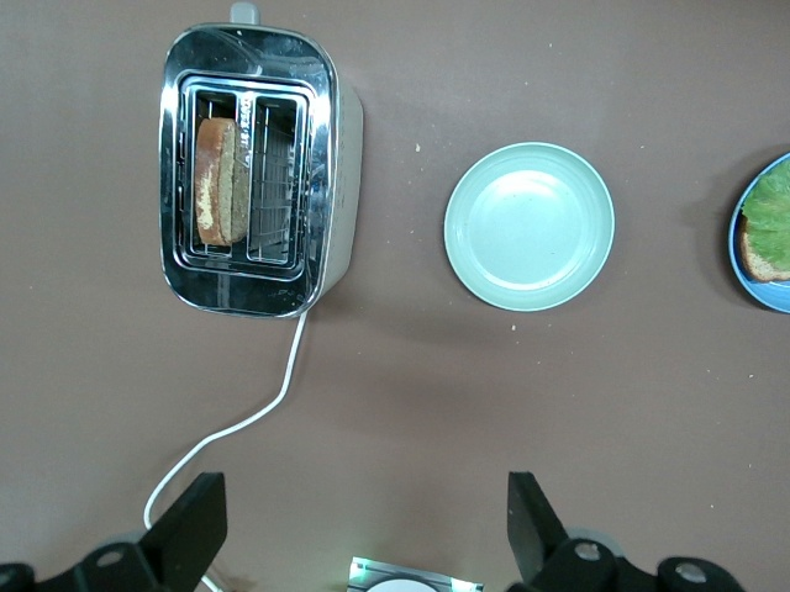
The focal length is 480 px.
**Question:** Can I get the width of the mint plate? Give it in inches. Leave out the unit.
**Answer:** 7.8

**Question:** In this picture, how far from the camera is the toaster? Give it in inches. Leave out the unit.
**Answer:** 17.3

